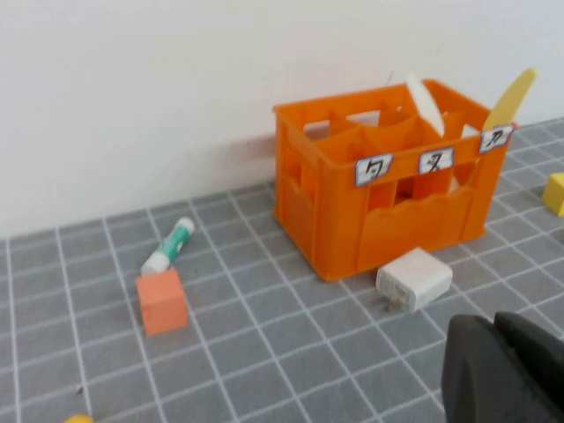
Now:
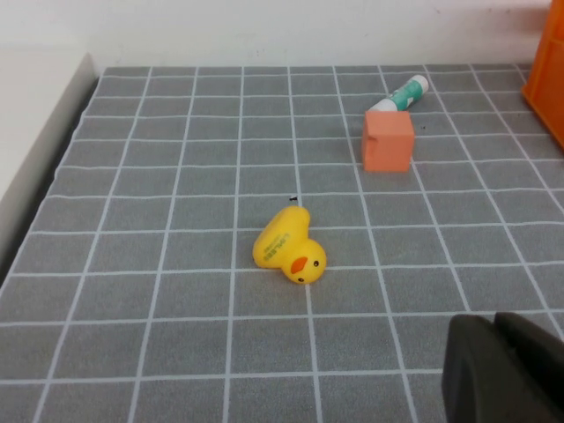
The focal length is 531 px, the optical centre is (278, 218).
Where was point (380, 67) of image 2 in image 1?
[149, 211]
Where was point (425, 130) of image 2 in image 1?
[197, 273]
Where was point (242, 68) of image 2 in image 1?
[7, 240]
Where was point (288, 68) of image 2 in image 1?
[57, 229]
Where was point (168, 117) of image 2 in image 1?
out of view
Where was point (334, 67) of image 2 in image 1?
[104, 219]
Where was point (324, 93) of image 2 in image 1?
[98, 252]
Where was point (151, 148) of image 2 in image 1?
out of view
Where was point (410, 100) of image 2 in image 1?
[179, 246]
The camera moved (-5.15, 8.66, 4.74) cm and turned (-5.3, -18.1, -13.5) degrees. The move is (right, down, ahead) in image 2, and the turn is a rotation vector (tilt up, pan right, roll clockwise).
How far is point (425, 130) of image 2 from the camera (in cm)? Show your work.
Same point in image 1: (197, 273)
Lens distortion: small
With the camera's turn undone = (197, 273) rotated by (5.3, 18.1, 13.5) degrees = (360, 223)
Parallax in y = 223 - 130 = 93 px
Pixels from centre = 223 - 218 = 5 px
Depth = (focal length * move down - pixels from centre * move ahead) / parallax = (531 * 8.66 - 5 * 4.74) / 93 = (4598.46 - 23.7) / 93 = 4574.76 / 93 = 49.2 cm
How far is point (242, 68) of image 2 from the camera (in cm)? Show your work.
Same point in image 1: (7, 240)
Lens distortion: small
With the camera's turn undone = (7, 240) rotated by (5.3, 18.1, 13.5) degrees = (200, 152)
Parallax in y = 152 - 68 = 84 px
Pixels from centre = 152 - 218 = -66 px
Depth = (focal length * move down - pixels from centre * move ahead) / parallax = (531 * 8.66 - (-66) * 4.74) / 84 = (4598.46 - (-312.84)) / 84 = 4911.3 / 84 = 58.5 cm
